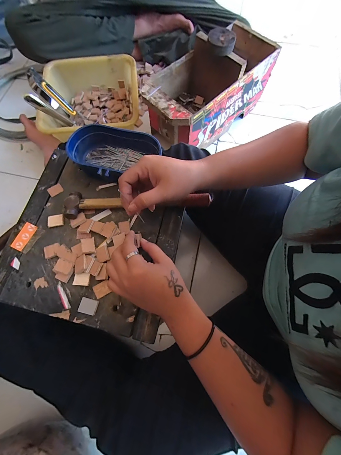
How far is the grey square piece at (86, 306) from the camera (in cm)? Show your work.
Edge pixels: (79, 304), (96, 309)
Physical span ≈ 2.7 cm
Span in the image = √((96 - 79)² + (309 - 304)²) = 18 px
Focal length ≈ 190 px
Distance = focal length × physical span / span in the image = 190 × 2.7 / 18 = 28.5 cm
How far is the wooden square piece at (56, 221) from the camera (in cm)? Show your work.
Edge pixels: (47, 222), (63, 219)
Physical span ≈ 2.8 cm
Span in the image = √((63 - 47)² + (222 - 219)²) = 16 px
Distance = focal length × physical span / span in the image = 190 × 2.8 / 16 = 33.2 cm
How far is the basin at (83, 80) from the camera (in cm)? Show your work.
Edge pixels: (36, 111), (139, 111)
Physical span ≈ 30.7 cm
Span in the image = 139 - 36 = 103 px
Distance = focal length × physical span / span in the image = 190 × 30.7 / 103 = 56.6 cm
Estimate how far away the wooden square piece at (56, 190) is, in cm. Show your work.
Edge pixels: (48, 193), (61, 186)
Physical span ≈ 2.7 cm
Span in the image = √((61 - 48)² + (193 - 186)²) = 15 px
Distance = focal length × physical span / span in the image = 190 × 2.7 / 15 = 34.2 cm
